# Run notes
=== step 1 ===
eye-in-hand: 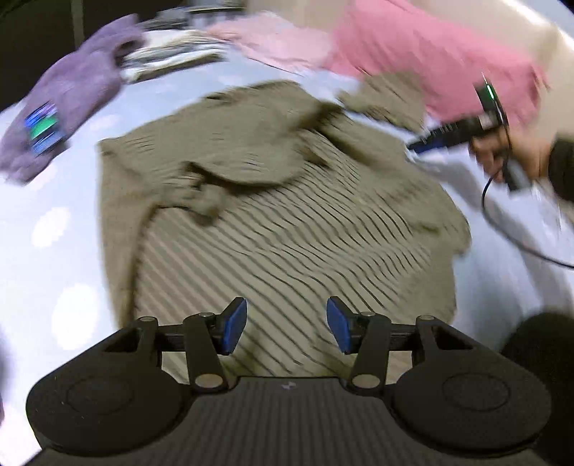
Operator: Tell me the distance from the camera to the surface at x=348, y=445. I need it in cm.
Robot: 3.6 centimeters
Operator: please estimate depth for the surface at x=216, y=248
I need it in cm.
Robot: 25.5 centimeters
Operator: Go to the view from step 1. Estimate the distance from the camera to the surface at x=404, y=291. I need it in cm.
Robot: 25.6 centimeters
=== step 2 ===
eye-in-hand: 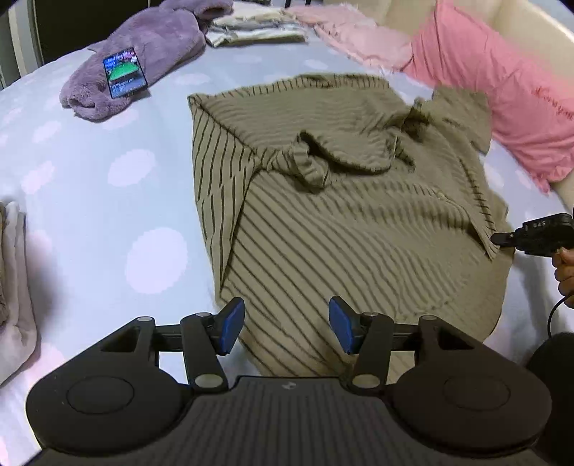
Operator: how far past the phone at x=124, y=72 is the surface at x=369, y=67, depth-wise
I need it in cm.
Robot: 27.7 centimeters
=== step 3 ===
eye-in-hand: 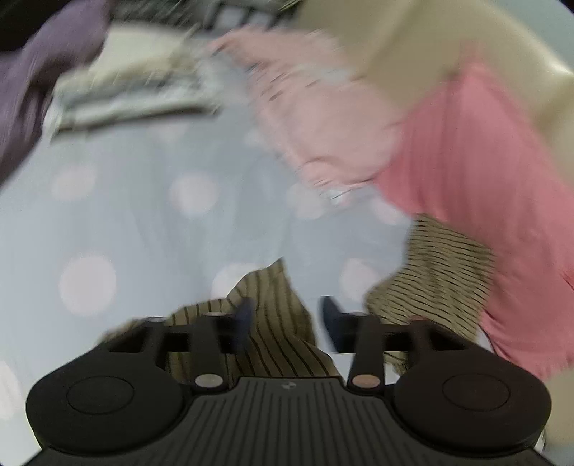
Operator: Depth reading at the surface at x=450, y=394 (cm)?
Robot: 4.8 centimeters
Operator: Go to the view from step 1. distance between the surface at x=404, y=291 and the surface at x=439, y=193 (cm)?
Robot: 21.3 centimeters
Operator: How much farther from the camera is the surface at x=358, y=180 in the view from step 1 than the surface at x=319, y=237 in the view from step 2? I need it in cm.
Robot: 7.3 centimeters
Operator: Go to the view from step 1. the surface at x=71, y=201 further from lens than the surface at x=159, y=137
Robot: No
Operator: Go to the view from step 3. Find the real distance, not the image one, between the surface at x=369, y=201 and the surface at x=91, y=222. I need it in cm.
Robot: 44.4 centimeters
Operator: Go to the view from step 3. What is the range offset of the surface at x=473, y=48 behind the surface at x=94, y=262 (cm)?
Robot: 14.0 centimeters
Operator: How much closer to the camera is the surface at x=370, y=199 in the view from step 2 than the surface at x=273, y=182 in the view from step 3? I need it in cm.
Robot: 7.5 centimeters
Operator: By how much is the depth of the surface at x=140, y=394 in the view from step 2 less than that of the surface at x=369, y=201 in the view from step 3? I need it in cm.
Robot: 42.6 centimeters
